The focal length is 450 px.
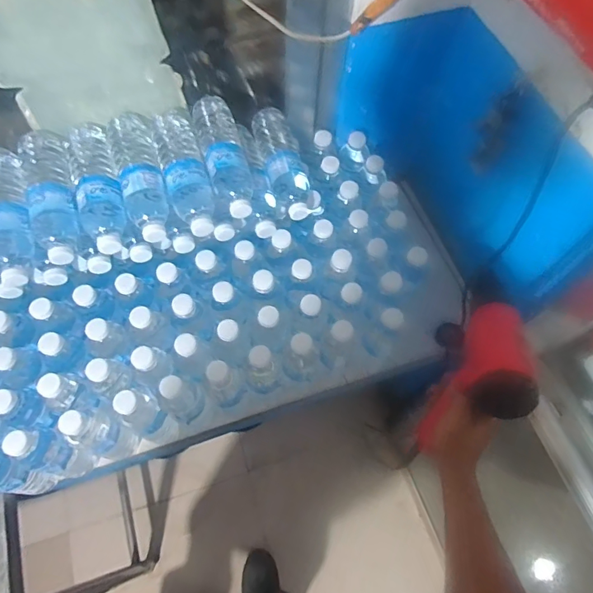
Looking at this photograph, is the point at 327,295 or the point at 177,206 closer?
the point at 177,206

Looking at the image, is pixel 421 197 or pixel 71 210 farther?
pixel 421 197

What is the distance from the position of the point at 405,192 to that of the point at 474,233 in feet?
0.53

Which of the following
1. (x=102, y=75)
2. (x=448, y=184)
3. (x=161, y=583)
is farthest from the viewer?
(x=161, y=583)

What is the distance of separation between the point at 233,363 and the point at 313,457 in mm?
983

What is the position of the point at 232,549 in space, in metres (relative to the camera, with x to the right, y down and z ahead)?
(-0.211, 0.830, 1.468)

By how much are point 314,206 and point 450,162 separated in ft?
1.02

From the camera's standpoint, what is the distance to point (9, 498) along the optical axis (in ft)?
2.22

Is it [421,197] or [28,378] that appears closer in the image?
[28,378]

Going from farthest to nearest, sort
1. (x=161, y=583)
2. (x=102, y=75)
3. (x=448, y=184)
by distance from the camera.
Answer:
(x=161, y=583), (x=448, y=184), (x=102, y=75)

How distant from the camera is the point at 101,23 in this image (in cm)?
57.0

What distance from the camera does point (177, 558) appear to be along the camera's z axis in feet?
4.60

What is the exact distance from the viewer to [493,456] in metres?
1.54

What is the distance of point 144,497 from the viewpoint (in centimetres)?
143.0

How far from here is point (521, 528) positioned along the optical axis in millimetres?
1467

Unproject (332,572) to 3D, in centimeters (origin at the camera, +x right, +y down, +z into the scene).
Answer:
(11.0, 85.3, 138.3)

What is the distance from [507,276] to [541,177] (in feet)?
0.55

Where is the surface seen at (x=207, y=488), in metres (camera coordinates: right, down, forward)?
(-0.295, 0.635, 1.476)

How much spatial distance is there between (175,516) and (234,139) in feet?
4.05

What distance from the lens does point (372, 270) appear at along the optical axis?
758 mm

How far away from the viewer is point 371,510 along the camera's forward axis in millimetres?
1443

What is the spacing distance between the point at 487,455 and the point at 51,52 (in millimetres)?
1632

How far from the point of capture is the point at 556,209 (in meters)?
0.66
